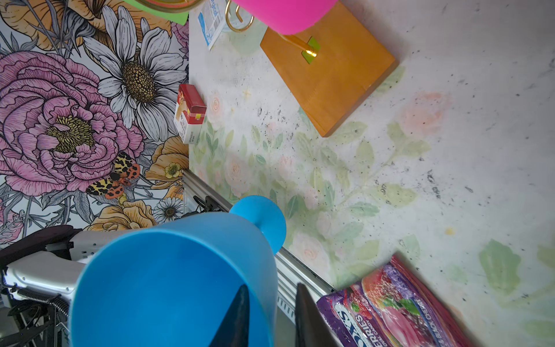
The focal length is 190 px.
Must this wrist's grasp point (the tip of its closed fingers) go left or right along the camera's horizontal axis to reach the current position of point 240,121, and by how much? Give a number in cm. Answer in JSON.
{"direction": "left", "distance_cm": 7.7}

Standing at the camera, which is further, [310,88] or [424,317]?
[310,88]

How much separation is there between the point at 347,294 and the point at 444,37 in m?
0.32

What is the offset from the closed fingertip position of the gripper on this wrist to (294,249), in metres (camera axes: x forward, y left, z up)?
(0.303, -0.045, -0.080)

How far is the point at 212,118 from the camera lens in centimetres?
55.6

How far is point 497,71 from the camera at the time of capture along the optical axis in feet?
0.59

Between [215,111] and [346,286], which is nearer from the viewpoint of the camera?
[346,286]

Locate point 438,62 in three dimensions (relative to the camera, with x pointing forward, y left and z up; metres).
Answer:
(0.207, -0.177, 0.119)

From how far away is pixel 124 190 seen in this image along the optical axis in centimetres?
64.3

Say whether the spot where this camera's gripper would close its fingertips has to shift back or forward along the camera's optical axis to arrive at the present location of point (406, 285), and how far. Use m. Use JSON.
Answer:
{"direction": "forward", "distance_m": 0.144}

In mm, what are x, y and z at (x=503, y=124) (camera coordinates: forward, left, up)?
(182, -216, 50)

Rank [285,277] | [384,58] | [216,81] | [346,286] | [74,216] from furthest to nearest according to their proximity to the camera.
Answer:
[74,216] → [216,81] → [285,277] → [346,286] → [384,58]

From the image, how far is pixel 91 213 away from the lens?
0.60 metres

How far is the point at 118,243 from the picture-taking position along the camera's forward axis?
92 millimetres

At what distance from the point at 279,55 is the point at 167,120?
1.604 feet

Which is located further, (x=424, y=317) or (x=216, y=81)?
(x=216, y=81)

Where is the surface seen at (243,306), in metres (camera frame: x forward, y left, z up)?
(0.078, 0.011, -0.047)

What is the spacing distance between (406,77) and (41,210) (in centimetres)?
85.6

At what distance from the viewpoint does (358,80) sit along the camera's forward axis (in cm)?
24.7

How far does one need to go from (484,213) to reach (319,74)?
0.24 metres

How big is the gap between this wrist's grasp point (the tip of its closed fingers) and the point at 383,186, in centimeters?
22.9

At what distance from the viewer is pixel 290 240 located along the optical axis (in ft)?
1.32

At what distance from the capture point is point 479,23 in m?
0.18

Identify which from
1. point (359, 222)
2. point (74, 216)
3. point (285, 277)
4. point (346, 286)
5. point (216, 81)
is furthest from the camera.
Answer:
point (74, 216)

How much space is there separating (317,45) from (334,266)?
326 mm

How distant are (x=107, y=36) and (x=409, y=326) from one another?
0.83m

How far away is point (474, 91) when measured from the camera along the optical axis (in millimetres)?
192
